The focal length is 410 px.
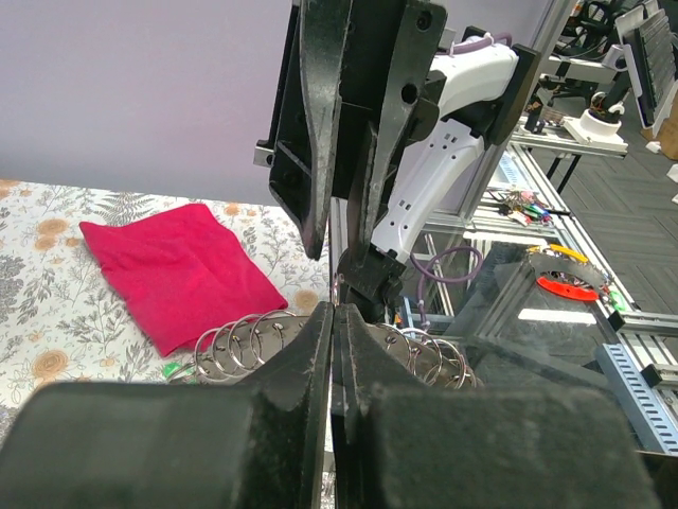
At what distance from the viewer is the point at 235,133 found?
30.46 inches

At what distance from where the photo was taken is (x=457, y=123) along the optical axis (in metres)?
0.530

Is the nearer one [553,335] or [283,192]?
[283,192]

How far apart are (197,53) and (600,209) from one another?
9.531 ft

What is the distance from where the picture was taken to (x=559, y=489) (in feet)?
0.093

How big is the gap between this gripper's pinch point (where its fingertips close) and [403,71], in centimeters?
10.9

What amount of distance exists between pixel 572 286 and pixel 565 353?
0.524 feet

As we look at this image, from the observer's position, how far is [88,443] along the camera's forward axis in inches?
1.19

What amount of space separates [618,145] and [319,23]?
140.8 centimetres

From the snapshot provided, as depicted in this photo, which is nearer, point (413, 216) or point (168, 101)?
point (413, 216)

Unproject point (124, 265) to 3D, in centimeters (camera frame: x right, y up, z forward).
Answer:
(-33.8, -0.8, 63.6)

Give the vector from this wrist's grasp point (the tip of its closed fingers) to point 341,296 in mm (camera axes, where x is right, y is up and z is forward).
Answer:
(4, -39, 509)

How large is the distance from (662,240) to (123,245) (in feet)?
10.245

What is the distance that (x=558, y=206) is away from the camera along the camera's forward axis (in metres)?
1.015

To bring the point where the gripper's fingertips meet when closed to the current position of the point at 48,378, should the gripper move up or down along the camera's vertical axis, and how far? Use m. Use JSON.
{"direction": "down", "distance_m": 0.129}

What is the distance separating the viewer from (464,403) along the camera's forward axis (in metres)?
0.032

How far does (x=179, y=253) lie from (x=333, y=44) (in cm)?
55.8

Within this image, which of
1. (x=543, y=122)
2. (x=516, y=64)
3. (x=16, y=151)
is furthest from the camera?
(x=543, y=122)

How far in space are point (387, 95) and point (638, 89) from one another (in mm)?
654

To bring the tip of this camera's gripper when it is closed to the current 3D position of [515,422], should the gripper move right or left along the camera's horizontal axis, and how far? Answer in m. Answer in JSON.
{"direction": "right", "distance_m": 0.017}

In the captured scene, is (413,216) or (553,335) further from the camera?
(553,335)

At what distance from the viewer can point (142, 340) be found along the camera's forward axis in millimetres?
568

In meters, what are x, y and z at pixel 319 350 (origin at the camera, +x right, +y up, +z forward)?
(-0.005, -0.021, 0.097)

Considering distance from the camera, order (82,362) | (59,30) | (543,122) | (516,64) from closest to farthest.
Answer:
(516,64) → (82,362) → (59,30) → (543,122)

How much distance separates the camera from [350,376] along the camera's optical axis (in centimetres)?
8.1

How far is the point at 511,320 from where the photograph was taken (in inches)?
28.04

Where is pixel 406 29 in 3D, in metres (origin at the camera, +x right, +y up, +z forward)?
(0.028, 0.099, 0.176)
